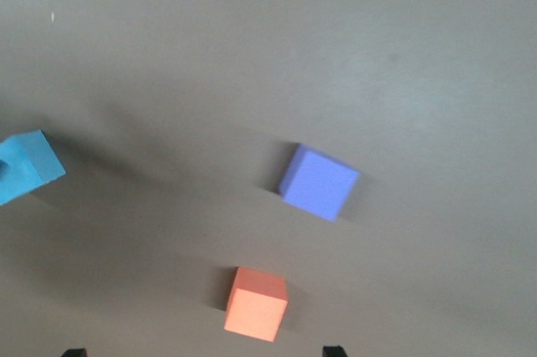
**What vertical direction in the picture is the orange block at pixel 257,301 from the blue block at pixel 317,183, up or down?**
down

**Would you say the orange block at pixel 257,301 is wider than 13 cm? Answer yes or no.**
no

